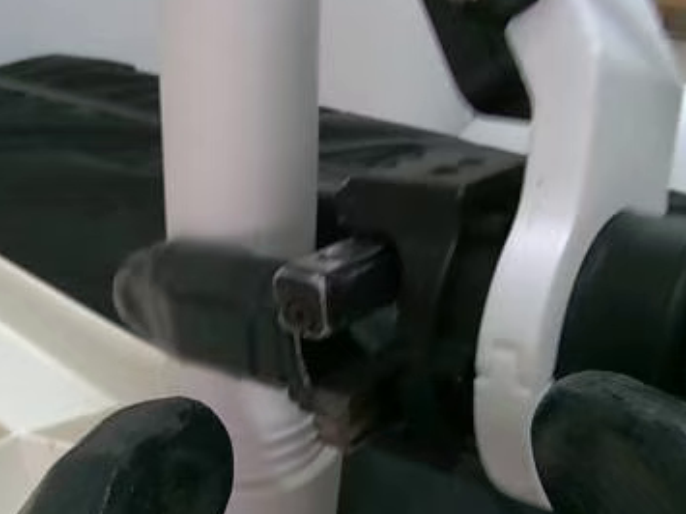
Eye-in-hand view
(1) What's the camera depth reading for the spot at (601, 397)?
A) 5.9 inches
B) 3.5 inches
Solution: B
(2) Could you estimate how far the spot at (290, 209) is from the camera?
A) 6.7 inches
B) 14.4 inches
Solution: A
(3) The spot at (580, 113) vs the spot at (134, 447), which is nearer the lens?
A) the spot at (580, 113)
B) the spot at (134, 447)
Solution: B
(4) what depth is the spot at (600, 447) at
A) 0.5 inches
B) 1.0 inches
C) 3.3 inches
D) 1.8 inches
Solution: C
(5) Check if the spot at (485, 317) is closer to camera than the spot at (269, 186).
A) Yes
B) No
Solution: A
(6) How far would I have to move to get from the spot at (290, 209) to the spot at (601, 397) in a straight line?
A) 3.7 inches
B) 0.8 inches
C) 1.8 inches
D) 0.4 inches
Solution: A
